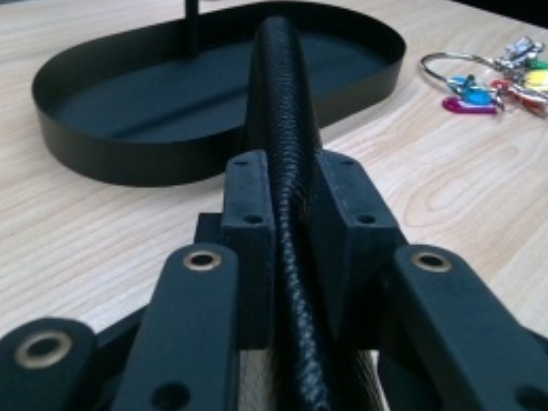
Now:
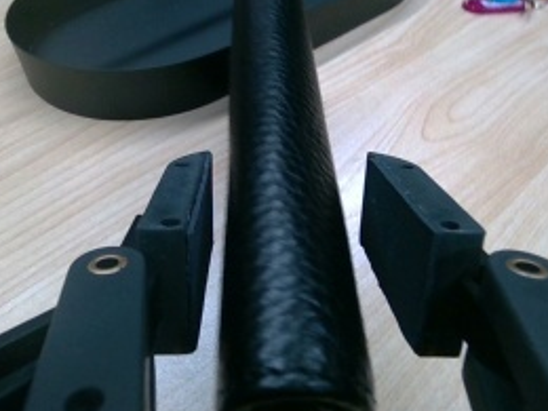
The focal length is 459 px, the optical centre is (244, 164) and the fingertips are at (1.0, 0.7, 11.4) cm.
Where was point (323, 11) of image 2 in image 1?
[320, 98]
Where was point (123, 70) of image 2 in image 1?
[134, 139]
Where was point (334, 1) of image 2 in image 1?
[329, 90]
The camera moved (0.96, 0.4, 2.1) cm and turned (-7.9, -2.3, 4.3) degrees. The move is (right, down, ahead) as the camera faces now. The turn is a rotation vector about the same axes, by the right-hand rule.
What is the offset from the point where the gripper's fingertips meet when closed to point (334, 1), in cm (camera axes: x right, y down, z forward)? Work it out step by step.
In image 1: (329, 90)
Lens distortion: small, but the parallax is too slight for a reliable depth
Depth by eye ≈ 26.7 cm
Right of the camera = (x − centre x) × depth / focal length = (334 − 244) × 26.7 / 459 = 5.2 cm
Down from the camera = (y − centre y) × depth / focal length = (1 − 164) × 26.7 / 459 = -9.5 cm
Offset = (right, down, depth) − fingertips = (5.2, -9.5, 26.7) − (1.0, 0.7, 11.4) = (4.2, -10.2, 15.3) cm
If I closed now, would that point be between the fingertips? no
